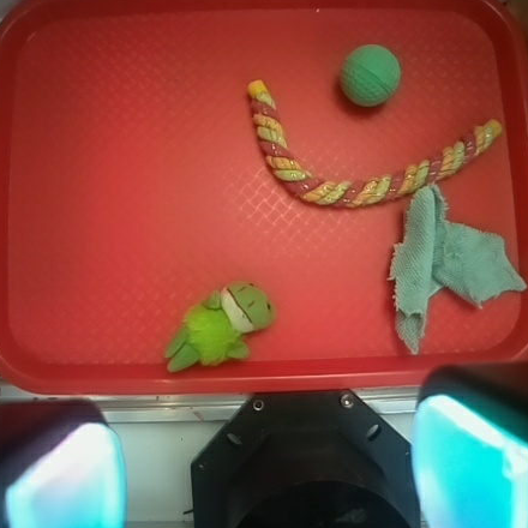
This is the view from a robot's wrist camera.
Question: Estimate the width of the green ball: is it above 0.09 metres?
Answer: no

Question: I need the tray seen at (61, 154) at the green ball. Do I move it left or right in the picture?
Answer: right

